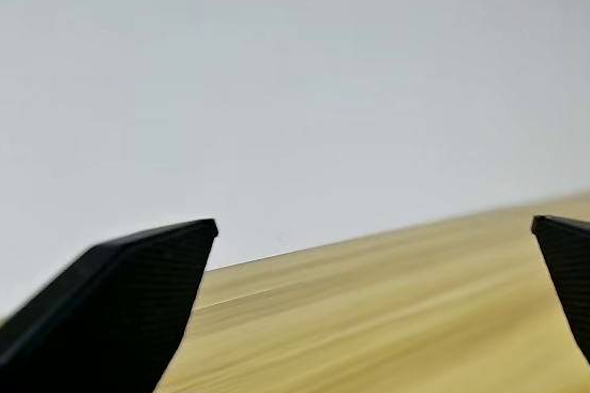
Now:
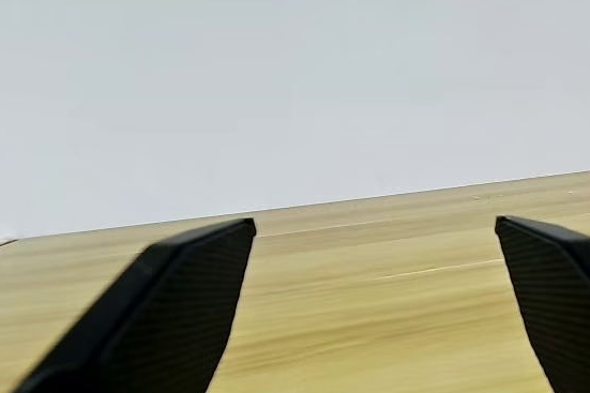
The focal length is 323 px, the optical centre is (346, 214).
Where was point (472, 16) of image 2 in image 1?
[337, 112]
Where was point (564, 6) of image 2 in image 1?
[406, 108]
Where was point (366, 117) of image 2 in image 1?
[249, 191]
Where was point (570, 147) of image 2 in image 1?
[419, 213]
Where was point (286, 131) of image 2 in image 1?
[164, 206]
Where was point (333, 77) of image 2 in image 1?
[215, 156]
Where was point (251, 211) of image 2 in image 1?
hidden
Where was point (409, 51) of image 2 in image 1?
[286, 137]
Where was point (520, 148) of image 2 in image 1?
[383, 215]
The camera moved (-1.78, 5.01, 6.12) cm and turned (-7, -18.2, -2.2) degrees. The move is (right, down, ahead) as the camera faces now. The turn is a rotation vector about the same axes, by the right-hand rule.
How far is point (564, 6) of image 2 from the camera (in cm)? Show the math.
In image 1: (406, 108)
Lens distortion: small
Corrected for the turn = (406, 108) rotated by (7, 18.2, 2.2) degrees = (536, 50)
Disparity in y = 50 - 6 = 44 px
Pixels from centre = 50 - 214 = -164 px
Depth = (focal length × move down - pixels from centre × move ahead) / disparity = (323 × 5.01 - (-164) × 6.12) / 44 = (1618.23 - (-1003.68)) / 44 = 2621.91 / 44 = 59.6 cm
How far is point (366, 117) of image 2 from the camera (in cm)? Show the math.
In image 1: (249, 191)
Lens distortion: small
Corrected for the turn = (249, 191) rotated by (7, 18.2, 2.2) degrees = (355, 151)
Disparity in y = 151 - 117 = 34 px
Pixels from centre = 151 - 214 = -63 px
Depth = (focal length × move down - pixels from centre × move ahead) / disparity = (323 × 5.01 - (-63) × 6.12) / 34 = (1618.23 - (-385.56)) / 34 = 2003.79 / 34 = 58.9 cm
